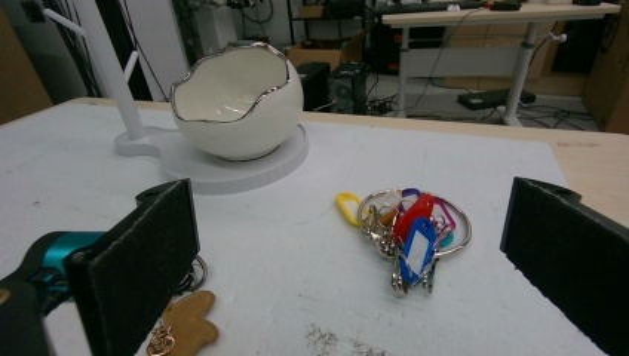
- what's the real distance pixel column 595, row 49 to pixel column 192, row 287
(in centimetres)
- About 258.8 centimetres
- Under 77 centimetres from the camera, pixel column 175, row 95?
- Yes
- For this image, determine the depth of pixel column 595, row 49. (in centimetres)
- About 191.7 centimetres
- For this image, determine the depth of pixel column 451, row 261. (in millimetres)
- About 226 millimetres
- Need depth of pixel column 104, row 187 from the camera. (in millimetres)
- About 344 millimetres
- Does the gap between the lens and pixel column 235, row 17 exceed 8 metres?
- No
